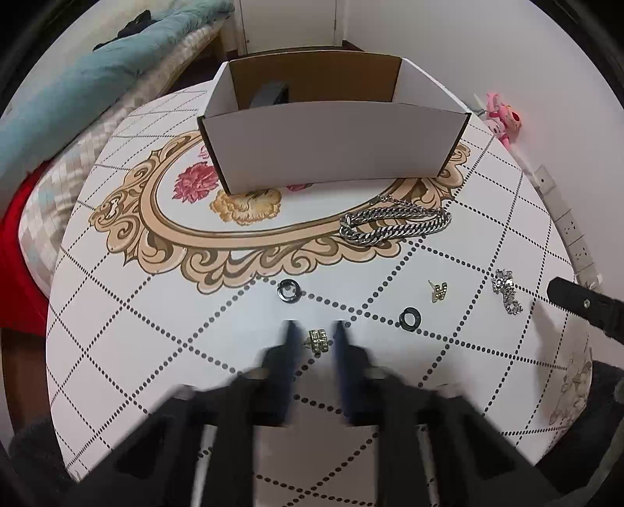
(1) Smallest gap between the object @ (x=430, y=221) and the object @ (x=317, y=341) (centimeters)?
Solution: About 5.8 cm.
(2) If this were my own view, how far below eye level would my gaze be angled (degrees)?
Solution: About 64°.
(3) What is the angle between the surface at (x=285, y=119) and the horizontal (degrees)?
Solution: About 89°.
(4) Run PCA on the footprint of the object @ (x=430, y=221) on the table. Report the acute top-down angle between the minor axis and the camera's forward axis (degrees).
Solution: About 13°.
